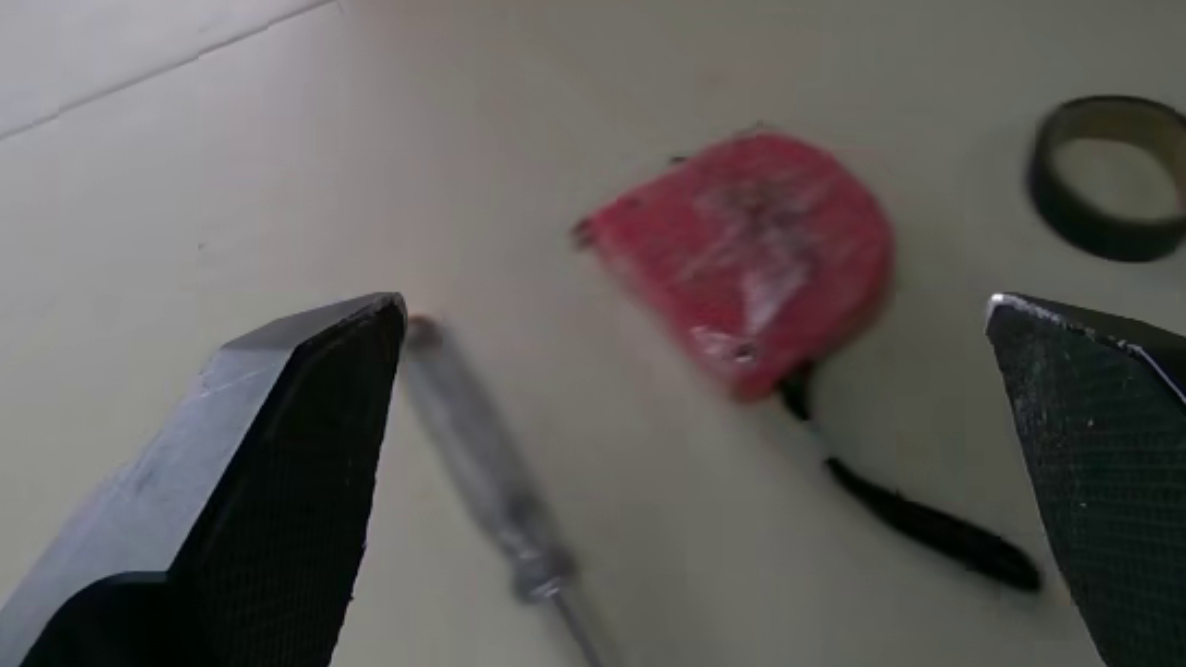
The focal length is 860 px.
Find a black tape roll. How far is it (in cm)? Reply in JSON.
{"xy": [1123, 175], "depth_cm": 20.6}
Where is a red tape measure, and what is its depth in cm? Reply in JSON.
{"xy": [744, 253], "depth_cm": 18.9}
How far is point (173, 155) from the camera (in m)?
0.249
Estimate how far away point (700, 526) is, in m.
0.172
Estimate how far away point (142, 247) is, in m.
0.231
